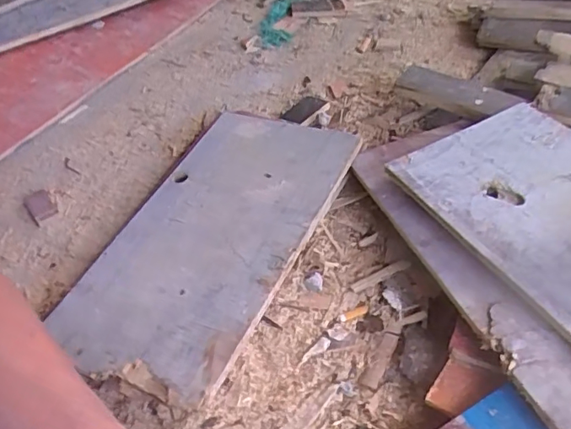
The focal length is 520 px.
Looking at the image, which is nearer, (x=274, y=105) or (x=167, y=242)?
(x=167, y=242)

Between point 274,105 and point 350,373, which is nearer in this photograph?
point 350,373

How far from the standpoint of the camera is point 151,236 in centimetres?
68.4

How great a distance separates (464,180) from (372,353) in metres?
0.24

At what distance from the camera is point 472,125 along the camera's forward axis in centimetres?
71.2

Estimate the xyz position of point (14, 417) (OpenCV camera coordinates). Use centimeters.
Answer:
(-17.2, 12.9, 33.3)

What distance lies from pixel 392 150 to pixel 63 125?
567mm

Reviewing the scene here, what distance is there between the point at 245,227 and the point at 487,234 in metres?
0.29

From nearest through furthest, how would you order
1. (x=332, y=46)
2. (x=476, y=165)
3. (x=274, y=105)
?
1. (x=476, y=165)
2. (x=274, y=105)
3. (x=332, y=46)

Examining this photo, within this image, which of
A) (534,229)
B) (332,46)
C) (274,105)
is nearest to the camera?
(534,229)

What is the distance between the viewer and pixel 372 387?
55.4cm

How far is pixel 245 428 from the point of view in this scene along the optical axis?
539 millimetres

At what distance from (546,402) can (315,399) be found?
21.9 centimetres

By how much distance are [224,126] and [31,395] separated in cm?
55.4

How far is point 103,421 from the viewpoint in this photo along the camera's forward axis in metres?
0.34

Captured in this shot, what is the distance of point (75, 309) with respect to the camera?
0.62 m

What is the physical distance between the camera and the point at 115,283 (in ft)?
2.08

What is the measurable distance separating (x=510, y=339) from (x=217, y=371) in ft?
0.94

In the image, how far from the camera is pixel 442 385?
524 mm

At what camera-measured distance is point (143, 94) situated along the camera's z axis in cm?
94.9

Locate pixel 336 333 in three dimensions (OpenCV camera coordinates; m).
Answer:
(0.058, 0.136, 0.601)

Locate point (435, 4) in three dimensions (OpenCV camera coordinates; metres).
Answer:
(0.307, -0.429, 1.071)
